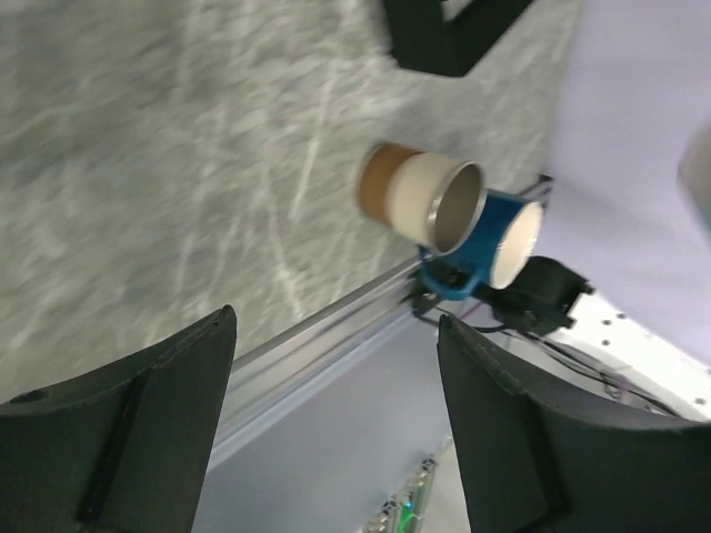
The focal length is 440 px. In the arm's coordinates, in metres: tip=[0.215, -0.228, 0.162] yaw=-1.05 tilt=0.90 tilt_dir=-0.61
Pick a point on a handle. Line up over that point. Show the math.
Handle: pixel (460, 293)
Spot straight below the gripper: (135, 204)
Error right in the image ~ 0.204 m
Error up in the image ~ -0.115 m
Image right, in the arm's axes = (cos(yaw), sin(yaw)) = (cos(-1.05), sin(-1.05)) = (0.498, -0.867)
Image up, in the arm's axes = (-sin(yaw), cos(yaw)) = (0.867, 0.498)
Move = error right * image right + error up * image up = 0.204 * (0.498, -0.867) + (-0.115) * (0.867, 0.498) = (0.002, -0.234) m
Target = tip + move = (0.215, -0.228) + (0.002, -0.234) = (0.217, -0.462) m
Distance to move = sqrt(0.002**2 + (-0.234)**2) = 0.234 m
Lined up before the move (within 0.02 m)? 0.234 >= 0.02, so no
